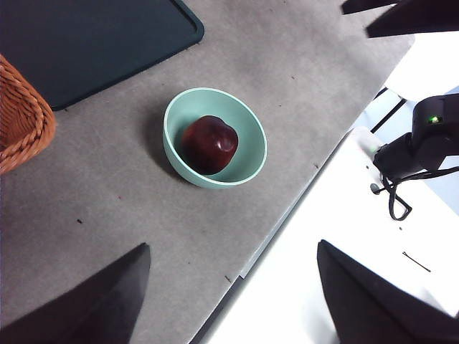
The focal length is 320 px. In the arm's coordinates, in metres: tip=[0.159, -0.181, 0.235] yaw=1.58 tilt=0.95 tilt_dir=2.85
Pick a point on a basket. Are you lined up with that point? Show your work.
Basket: pixel (27, 122)
Spot straight below the gripper: (144, 318)
Gap right in the picture: about -0.125 m
Gap up in the picture: about 0.138 m
Picture right, in the arm's axes = (cos(yaw), sin(yaw)) = (cos(1.58), sin(1.58)) = (-0.009, 1.000)
Picture up, in the arm's axes = (-sin(yaw), cos(yaw)) = (-1.000, -0.009)
Move = gap right * picture right + gap up * picture up = -0.125 * (-0.009, 1.000) + 0.138 * (-1.000, -0.009) = (-0.137, -0.126) m
Goal = tip + move = (0.159, -0.181) + (-0.137, -0.126) = (0.022, -0.307) m
Distance to move = sqrt((-0.137)^2 + (-0.126)^2) = 0.186 m
Lined up (within 0.02 m)? 0.186 >= 0.02, so no
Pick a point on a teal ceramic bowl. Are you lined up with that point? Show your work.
Teal ceramic bowl: pixel (195, 103)
Spot straight below the gripper: (144, 318)
Gap right in the picture: about 0.021 m
Gap up in the picture: about 0.227 m
Picture right, in the arm's axes = (cos(yaw), sin(yaw)) = (cos(1.58), sin(1.58)) = (-0.009, 1.000)
Picture up, in the arm's axes = (-sin(yaw), cos(yaw)) = (-1.000, -0.009)
Move = gap right * picture right + gap up * picture up = 0.021 * (-0.009, 1.000) + 0.227 * (-1.000, -0.009) = (-0.227, 0.019) m
Goal = tip + move = (0.159, -0.181) + (-0.227, 0.019) = (-0.068, -0.162) m
Distance to move = sqrt((-0.227)^2 + 0.019^2) = 0.228 m
Lined up (within 0.02 m)? 0.228 >= 0.02, so no
